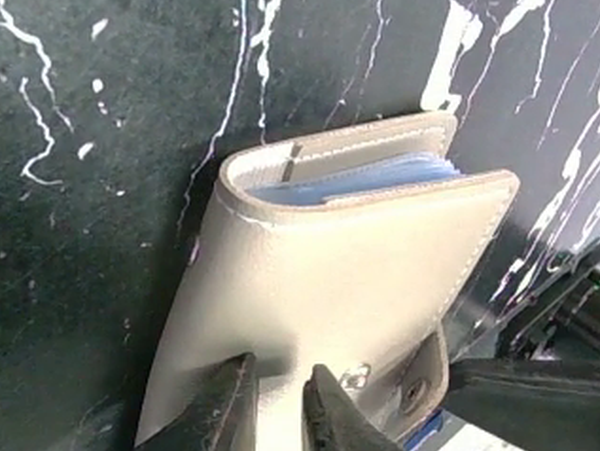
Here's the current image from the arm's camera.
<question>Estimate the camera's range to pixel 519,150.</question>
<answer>about 24.3 cm</answer>
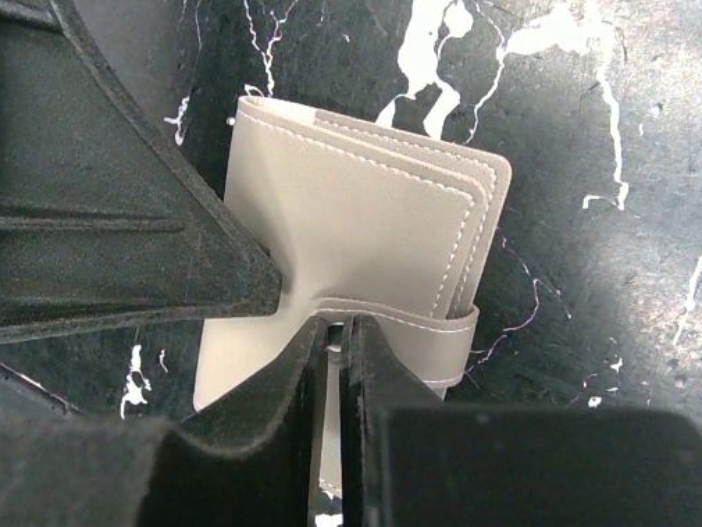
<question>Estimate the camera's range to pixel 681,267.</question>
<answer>about 13.6 cm</answer>
